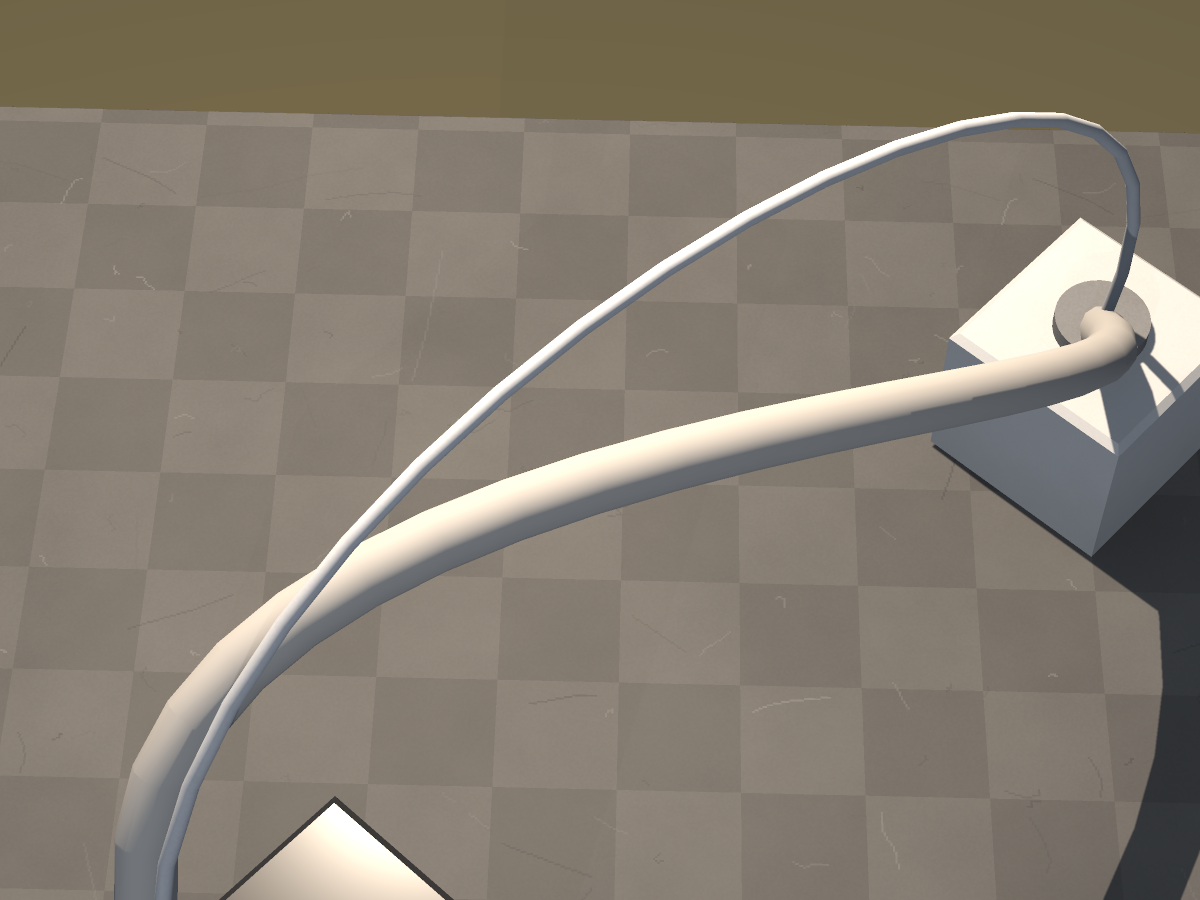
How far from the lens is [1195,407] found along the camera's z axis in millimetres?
789

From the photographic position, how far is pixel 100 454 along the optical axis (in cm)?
81.7

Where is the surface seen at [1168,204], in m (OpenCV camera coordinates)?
(0.173, -0.075, 0.875)

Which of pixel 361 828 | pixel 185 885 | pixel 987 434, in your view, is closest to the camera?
pixel 361 828

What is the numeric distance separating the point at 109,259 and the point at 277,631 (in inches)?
13.36

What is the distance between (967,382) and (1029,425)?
0.461 ft

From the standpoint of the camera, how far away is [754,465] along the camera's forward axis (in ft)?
1.982

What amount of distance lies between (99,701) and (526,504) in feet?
0.772

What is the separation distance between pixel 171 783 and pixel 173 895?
0.089 feet

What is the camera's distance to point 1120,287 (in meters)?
0.761

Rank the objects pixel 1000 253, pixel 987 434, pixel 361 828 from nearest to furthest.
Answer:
pixel 361 828 → pixel 987 434 → pixel 1000 253

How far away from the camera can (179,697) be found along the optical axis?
564 mm

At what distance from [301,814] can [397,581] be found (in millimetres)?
201

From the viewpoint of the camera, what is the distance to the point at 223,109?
2.053 metres

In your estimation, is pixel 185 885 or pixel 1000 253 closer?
pixel 185 885

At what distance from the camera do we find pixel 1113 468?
76.4cm

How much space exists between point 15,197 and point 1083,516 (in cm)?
33.4

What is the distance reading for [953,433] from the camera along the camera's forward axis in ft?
2.655

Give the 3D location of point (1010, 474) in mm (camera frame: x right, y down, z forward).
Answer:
(114, 7, 801)

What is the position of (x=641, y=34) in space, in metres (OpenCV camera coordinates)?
(0.030, -0.303, 2.099)

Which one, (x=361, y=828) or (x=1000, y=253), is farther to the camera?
(x=1000, y=253)

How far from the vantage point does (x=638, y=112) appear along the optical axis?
2055 millimetres

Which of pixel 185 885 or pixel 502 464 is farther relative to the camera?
pixel 502 464
